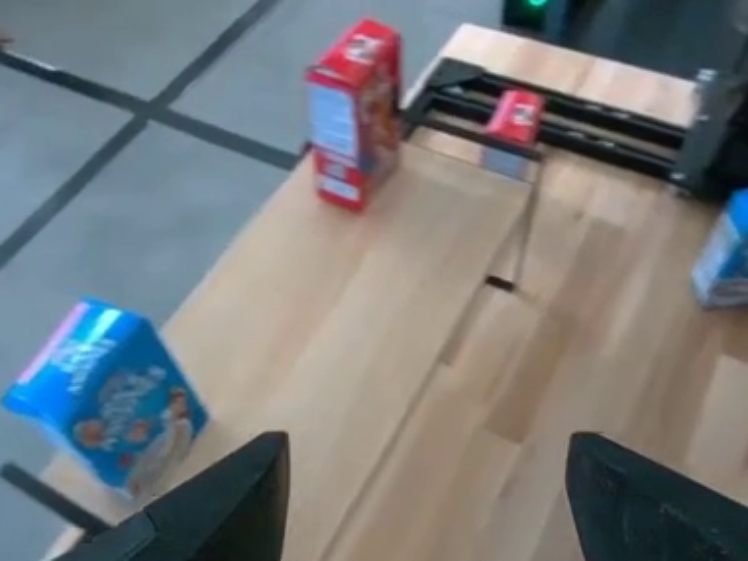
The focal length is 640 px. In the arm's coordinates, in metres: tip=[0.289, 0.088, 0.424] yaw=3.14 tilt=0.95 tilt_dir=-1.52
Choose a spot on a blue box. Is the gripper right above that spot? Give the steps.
Blue box: at (103, 387)
Where the gripper would land: below the picture
Offset right in the picture ≈ -0.168 m
Offset up in the picture ≈ 0.125 m
Picture right, in the arm's axes = (cos(yaw), sin(yaw)) = (cos(3.14), sin(3.14)) = (-1.000, 0.002)
Picture up, in the arm's axes = (-sin(yaw), cos(yaw)) = (-0.002, -1.000)
Move = offset right · picture right + offset up · picture up = -0.168 · (-1.000, 0.002) + 0.125 · (-0.002, -1.000) = (0.168, -0.125) m
Goal = tip + move = (0.289, 0.088) + (0.168, -0.125) = (0.457, -0.037) m
Distance to move = √(0.168² + (-0.125)²) = 0.209 m
Lined up (within 0.02 m)? 0.209 ≥ 0.02, so no
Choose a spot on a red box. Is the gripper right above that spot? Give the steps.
Red box: at (356, 75)
Where the gripper would land: below the picture
Offset right in the picture ≈ -0.037 m
Offset up in the picture ≈ 0.353 m
Picture right, in the arm's axes = (cos(yaw), sin(yaw)) = (cos(3.14), sin(3.14)) = (-1.000, 0.002)
Picture up, in the arm's axes = (-sin(yaw), cos(yaw)) = (-0.002, -1.000)
Move = offset right · picture right + offset up · picture up = -0.037 · (-1.000, 0.002) + 0.353 · (-0.002, -1.000) = (0.036, -0.353) m
Goal = tip + move = (0.289, 0.088) + (0.036, -0.353) = (0.325, -0.265) m
Distance to move = √(0.036² + (-0.353)²) = 0.355 m
Lined up (within 0.02 m)? 0.355 ≥ 0.02, so no
